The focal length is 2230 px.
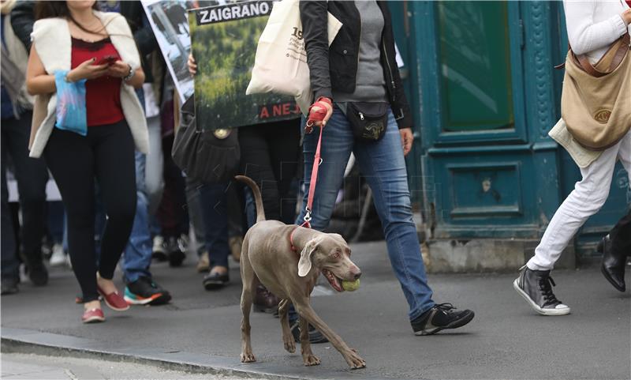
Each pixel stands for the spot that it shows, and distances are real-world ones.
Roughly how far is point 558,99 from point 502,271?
1.23m

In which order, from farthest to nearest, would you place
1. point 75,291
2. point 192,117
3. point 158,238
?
point 158,238
point 75,291
point 192,117

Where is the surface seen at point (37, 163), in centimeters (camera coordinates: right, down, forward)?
(-214, -21, 1717)

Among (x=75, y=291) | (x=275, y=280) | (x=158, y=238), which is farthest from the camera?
(x=158, y=238)

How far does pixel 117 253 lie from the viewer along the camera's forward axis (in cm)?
1416

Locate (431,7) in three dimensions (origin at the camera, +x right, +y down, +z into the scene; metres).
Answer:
(0.80, -1.27, 15.48)

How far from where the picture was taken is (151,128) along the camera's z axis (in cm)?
1681

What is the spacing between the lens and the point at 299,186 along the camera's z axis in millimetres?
15445

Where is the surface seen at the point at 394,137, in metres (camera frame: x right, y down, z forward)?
(0.41, -0.27, 11.41)

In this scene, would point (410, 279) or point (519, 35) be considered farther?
point (519, 35)

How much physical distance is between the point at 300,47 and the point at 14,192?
9.91 meters

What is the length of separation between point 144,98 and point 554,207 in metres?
3.53

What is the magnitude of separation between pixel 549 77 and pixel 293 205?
2.36 meters

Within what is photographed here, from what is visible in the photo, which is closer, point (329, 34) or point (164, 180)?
point (329, 34)

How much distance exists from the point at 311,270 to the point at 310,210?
0.74m

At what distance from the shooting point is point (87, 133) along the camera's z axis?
1351cm

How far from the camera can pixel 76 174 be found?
44.3ft

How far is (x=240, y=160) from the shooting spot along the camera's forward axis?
42.2ft

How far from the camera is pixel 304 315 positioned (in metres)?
9.96

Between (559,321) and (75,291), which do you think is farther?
(75,291)

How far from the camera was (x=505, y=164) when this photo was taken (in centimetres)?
1509

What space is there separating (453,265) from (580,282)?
1.85 metres

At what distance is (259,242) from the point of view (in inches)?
400
